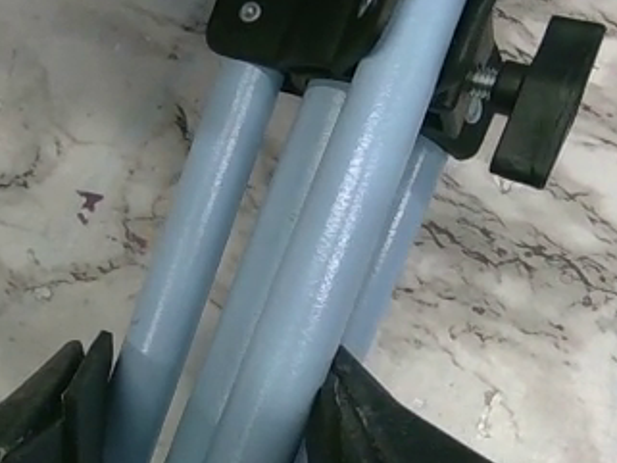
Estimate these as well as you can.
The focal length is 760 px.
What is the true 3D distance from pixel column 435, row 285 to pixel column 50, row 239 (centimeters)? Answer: 10.5 centimeters
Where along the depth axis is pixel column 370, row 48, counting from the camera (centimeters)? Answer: 12.6 centimeters
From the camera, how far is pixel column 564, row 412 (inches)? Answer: 7.9 inches
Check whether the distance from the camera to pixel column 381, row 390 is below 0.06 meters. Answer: no
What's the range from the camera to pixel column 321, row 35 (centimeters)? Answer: 13.2 centimeters
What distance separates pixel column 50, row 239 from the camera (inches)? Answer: 7.9 inches
